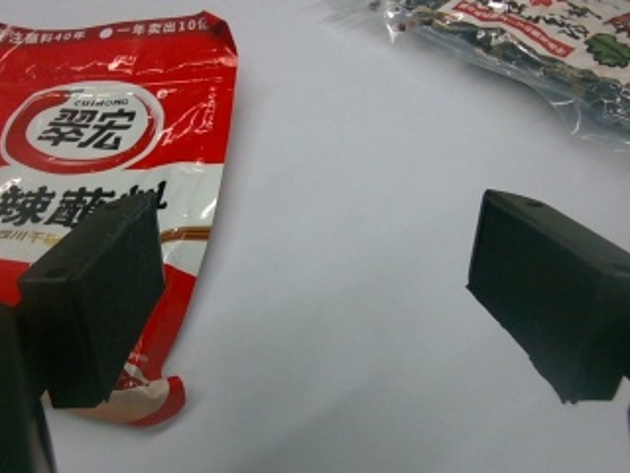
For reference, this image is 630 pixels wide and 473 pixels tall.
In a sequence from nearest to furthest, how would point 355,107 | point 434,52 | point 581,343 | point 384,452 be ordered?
1. point 581,343
2. point 384,452
3. point 355,107
4. point 434,52

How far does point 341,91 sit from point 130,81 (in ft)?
0.389

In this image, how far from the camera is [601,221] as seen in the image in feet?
0.669

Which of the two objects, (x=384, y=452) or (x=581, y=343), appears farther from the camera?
(x=384, y=452)

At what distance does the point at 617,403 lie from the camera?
158 mm

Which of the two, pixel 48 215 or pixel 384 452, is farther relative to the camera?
pixel 48 215

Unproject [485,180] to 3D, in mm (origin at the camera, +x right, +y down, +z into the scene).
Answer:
(84, -28, 216)

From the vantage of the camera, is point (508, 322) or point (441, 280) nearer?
point (508, 322)

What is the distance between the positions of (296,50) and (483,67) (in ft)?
0.386

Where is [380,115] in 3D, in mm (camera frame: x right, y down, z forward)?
(37, -68, 241)

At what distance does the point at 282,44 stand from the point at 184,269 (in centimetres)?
18.2

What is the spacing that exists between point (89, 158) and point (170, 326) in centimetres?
10.2

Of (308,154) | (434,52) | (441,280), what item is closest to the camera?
(441,280)

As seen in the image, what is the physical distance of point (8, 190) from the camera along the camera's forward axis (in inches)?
7.52

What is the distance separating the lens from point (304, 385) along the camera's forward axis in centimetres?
15.4

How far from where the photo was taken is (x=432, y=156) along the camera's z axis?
0.224m

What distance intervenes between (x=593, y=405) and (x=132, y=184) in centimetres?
20.6

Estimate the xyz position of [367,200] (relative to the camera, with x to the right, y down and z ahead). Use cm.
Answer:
(2.4, -1.7, 20.5)

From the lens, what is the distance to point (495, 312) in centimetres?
10.1

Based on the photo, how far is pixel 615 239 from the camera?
19.9 centimetres

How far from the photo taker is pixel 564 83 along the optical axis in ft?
0.769

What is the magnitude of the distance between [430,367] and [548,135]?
6.02 inches

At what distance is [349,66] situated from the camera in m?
0.267
